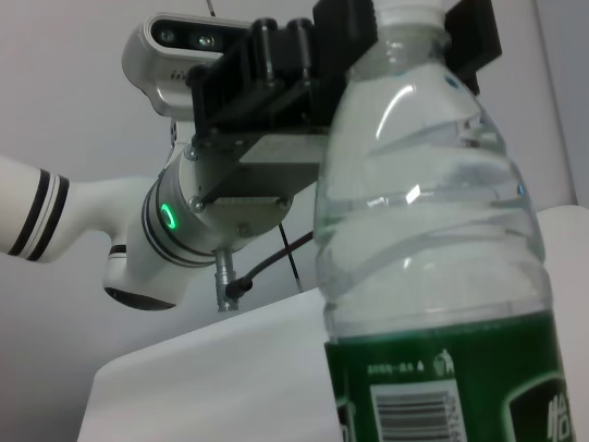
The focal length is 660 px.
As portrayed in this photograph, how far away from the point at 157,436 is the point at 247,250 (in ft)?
0.917

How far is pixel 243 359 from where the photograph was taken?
648 mm

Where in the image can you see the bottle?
[437, 274]

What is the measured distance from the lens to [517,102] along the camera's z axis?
30.56 inches

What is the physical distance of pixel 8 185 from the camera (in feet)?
1.344

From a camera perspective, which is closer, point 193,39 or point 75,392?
point 193,39

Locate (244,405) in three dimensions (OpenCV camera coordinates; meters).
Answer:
(-0.043, 0.157, 0.567)

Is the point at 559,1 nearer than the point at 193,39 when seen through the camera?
No

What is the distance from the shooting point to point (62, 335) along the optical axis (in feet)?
2.526

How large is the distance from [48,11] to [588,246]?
605 mm

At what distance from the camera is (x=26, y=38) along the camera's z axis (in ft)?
2.282

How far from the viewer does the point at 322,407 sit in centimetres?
53.0

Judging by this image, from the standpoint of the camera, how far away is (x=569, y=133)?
764 mm

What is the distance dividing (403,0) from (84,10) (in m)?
0.643

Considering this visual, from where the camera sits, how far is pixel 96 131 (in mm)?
729

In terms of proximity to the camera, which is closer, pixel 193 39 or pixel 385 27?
pixel 385 27

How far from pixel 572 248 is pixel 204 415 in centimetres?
39.8

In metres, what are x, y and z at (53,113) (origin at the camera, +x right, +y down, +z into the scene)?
(-0.259, -0.116, 0.718)
